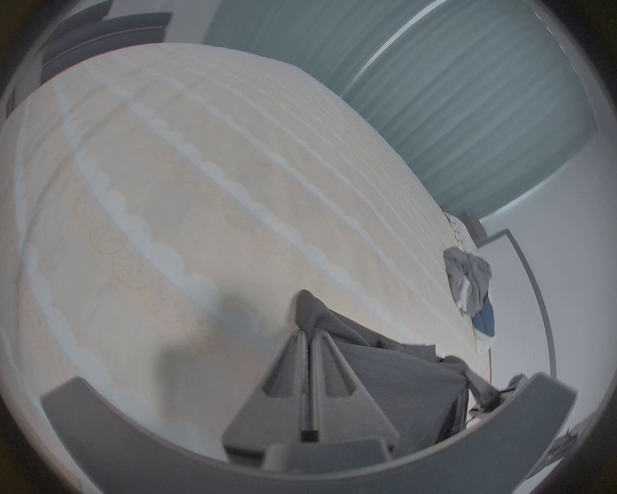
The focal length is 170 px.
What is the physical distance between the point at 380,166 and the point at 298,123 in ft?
0.933

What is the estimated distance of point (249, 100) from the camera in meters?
0.203

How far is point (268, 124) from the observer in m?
0.198

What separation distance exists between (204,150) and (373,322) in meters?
0.231

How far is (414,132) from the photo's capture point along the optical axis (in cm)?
99.9

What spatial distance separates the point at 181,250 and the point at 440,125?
1.632 metres

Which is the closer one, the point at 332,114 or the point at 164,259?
the point at 164,259

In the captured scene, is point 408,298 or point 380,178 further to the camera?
point 380,178

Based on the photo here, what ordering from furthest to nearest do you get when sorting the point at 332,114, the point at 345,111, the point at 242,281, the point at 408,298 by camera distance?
the point at 345,111
the point at 332,114
the point at 408,298
the point at 242,281

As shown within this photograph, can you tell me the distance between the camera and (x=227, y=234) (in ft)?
0.359

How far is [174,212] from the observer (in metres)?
0.093

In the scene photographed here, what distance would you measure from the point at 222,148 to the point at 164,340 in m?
0.162

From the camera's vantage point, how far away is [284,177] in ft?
0.550

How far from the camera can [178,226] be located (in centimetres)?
9.2

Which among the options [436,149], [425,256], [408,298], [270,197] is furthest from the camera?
[436,149]

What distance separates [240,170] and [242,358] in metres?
0.147

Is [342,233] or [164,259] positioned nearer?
[164,259]

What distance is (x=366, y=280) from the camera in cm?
17.1

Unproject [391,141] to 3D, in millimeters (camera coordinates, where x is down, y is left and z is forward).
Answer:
(-858, -683, 1130)

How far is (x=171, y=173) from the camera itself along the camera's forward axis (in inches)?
3.95

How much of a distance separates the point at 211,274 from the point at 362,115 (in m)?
1.525

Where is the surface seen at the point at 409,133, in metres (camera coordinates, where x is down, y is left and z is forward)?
(-0.894, -0.800, 1.024)

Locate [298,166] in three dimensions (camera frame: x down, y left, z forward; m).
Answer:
(-0.098, 0.010, 0.190)
